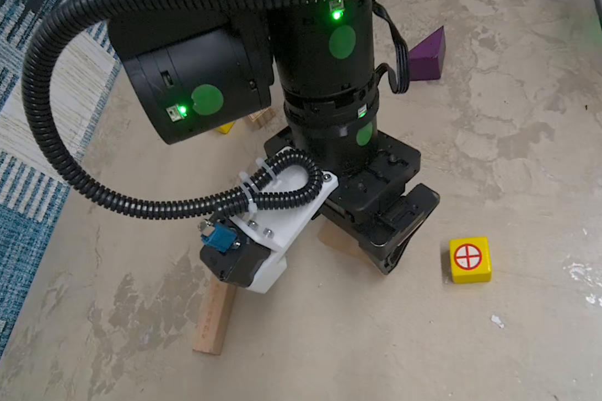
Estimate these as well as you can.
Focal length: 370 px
Operator: Range to the yellow cube at column 469, row 251?
Robot: 0.293 meters
Operator: Width across the yellow cube at column 469, row 251, please.
Robot: 0.030 meters
